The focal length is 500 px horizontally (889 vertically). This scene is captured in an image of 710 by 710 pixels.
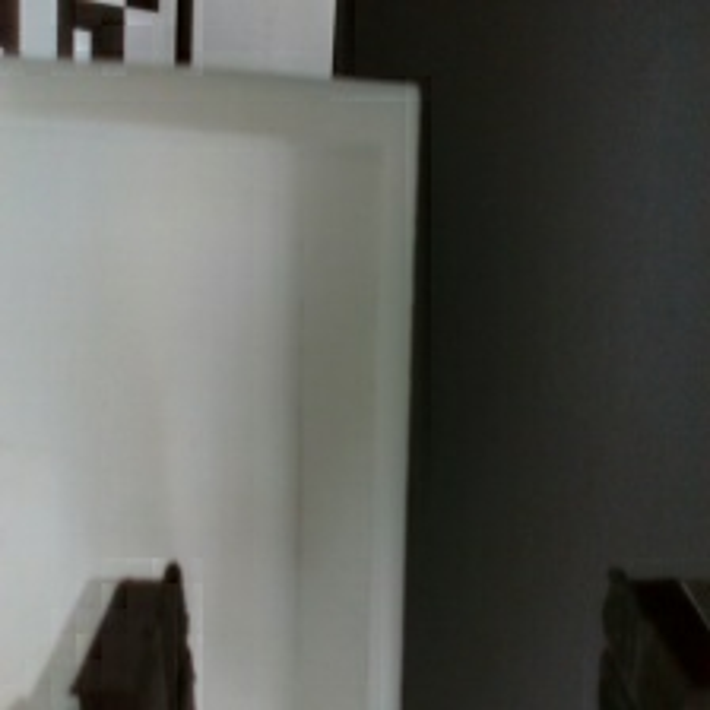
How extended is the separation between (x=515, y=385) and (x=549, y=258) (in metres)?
0.029

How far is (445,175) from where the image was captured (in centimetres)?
18.3

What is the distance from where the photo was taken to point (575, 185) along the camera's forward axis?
0.605ft

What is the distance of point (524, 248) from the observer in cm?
18.6

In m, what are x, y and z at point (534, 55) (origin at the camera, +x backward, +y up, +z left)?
(-0.180, 0.059, -0.062)

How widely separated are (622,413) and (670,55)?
7.5 centimetres

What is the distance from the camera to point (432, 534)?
19.6cm

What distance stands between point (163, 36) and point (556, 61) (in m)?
0.138

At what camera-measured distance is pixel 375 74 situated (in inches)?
7.06

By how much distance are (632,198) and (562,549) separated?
0.260 feet

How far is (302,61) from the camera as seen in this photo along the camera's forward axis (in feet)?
0.569

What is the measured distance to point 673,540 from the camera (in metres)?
0.197

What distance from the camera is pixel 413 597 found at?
19.8cm

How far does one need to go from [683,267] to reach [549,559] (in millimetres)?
79

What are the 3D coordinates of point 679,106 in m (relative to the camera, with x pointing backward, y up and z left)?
(-0.182, 0.050, -0.116)

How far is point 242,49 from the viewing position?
0.174 metres

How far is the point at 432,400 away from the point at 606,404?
2.64 inches

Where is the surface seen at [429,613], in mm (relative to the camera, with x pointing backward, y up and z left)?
(-199, -59, -28)
